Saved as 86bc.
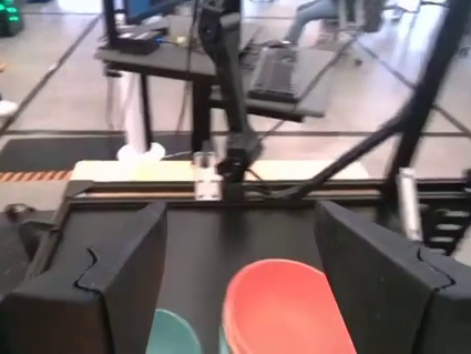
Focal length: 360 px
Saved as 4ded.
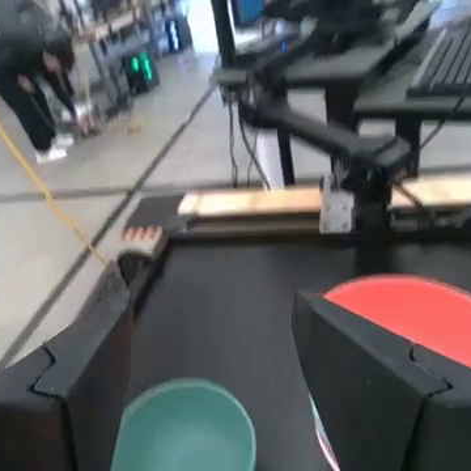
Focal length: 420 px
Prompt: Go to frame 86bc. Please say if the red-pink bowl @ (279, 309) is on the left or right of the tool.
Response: right

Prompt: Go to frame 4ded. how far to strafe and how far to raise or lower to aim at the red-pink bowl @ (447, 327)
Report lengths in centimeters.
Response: right 20.5cm and down 12.4cm

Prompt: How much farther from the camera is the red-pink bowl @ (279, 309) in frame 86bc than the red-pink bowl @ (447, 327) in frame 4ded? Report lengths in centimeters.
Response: 10.5cm

